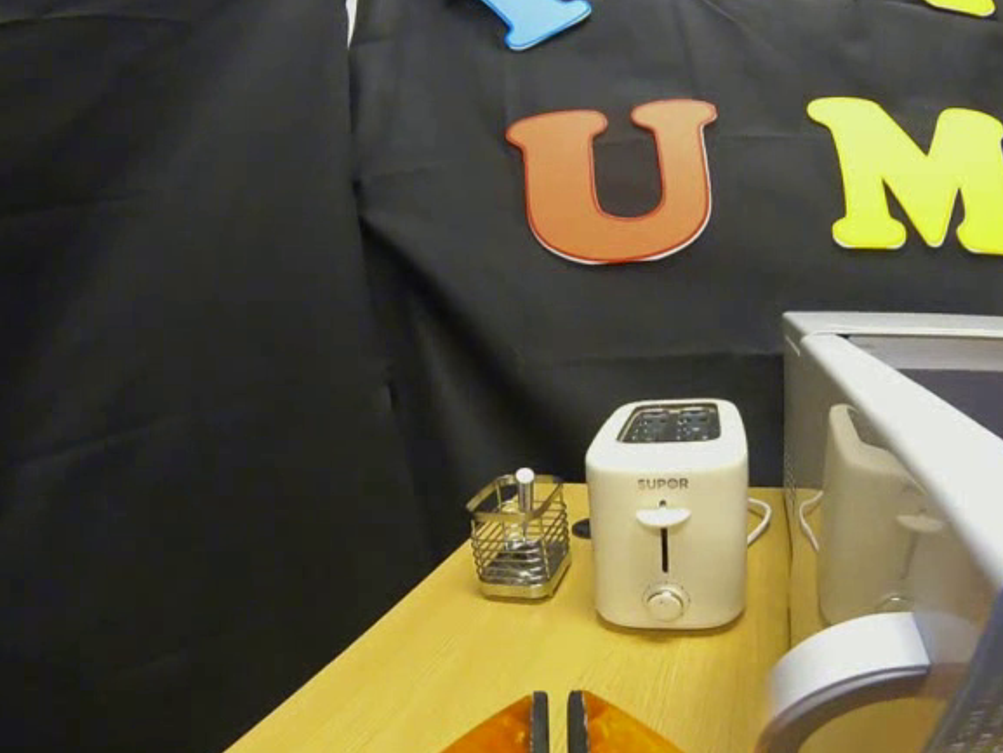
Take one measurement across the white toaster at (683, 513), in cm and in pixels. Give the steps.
True span ≈ 11.1 cm
Endpoints: (590, 513), (746, 513)
Apparent span = 746 - 590 = 156 px
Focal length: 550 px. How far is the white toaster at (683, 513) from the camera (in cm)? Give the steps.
Depth = focal length × true span / apparent span = 550 × 11.1 / 156 = 39.1 cm
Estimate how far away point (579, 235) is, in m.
0.716
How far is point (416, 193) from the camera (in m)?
0.726
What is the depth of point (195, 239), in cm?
53.1
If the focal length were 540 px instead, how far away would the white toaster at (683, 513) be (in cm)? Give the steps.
Depth = focal length × true span / apparent span = 540 × 11.1 / 156 = 38.4 cm
